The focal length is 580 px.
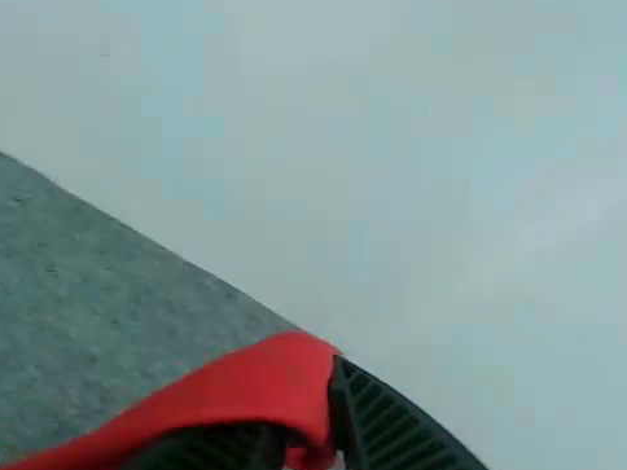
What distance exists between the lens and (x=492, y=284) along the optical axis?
570 millimetres

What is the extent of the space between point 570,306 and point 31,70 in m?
0.482

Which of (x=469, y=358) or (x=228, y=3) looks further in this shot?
(x=469, y=358)

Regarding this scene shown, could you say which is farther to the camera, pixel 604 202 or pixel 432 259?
pixel 432 259

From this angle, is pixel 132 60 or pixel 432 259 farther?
pixel 432 259

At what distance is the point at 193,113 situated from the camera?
1.643 ft

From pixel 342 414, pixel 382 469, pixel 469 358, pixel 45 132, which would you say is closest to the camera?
pixel 382 469

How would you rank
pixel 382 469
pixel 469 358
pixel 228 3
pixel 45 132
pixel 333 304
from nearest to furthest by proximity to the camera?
pixel 382 469, pixel 228 3, pixel 45 132, pixel 469 358, pixel 333 304

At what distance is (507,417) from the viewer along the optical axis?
50.9 centimetres

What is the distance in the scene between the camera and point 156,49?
463 mm

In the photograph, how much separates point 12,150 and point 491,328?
1.481 ft

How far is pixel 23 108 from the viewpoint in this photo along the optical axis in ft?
1.579

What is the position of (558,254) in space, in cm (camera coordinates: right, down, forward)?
(22.9, 1.8, 53.0)

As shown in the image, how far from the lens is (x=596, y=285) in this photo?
0.500 meters

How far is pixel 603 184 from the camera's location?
1.632ft

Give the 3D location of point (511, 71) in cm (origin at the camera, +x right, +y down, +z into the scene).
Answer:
(16.2, -13.4, 47.6)

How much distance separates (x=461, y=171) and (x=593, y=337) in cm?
18.9

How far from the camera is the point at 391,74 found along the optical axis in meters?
0.485

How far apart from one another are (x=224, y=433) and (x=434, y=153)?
46.1 centimetres

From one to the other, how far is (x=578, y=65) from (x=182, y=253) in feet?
1.313

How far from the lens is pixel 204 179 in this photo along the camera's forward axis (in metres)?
0.545

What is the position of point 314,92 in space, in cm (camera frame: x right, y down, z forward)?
(0.1, -11.9, 49.4)

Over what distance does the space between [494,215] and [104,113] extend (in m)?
0.354
